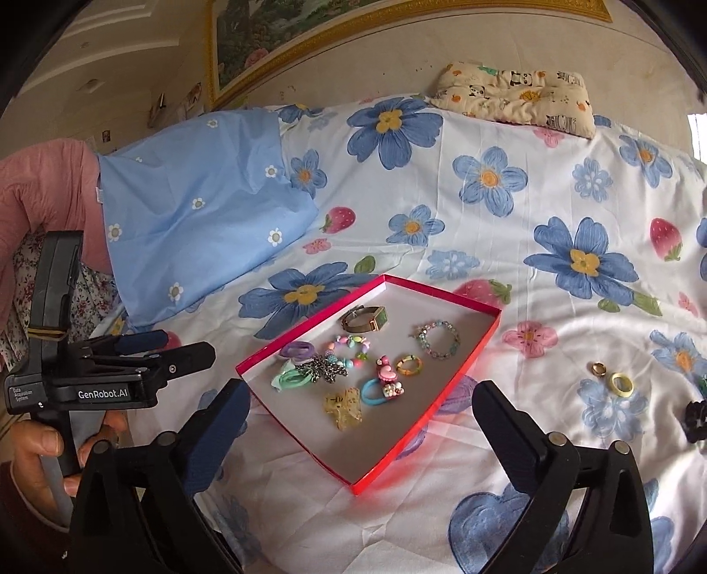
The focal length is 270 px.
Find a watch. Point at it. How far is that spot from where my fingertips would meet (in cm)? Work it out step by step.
Where the fingertips would meet: pixel (360, 377), depth ≈ 12.9 cm
Watch: pixel (379, 319), depth ≈ 37.6 cm
Ahead = object depth - fingertip depth = 37.6 - 12.9 = 24.7 cm
Right of the fingertips ≈ 2.8 cm
Down from the fingertips ≈ -1.2 cm
Distance = sqrt(ahead^2 + right^2 + down^2) = sqrt(24.7^2 + 2.8^2 + (-1.2)^2) = 24.9 cm
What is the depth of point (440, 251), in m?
0.587
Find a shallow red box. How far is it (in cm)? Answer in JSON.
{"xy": [354, 455], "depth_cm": 22.0}
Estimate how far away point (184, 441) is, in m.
0.061
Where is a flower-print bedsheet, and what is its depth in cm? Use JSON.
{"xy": [585, 238], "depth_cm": 45.4}
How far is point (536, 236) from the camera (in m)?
0.522
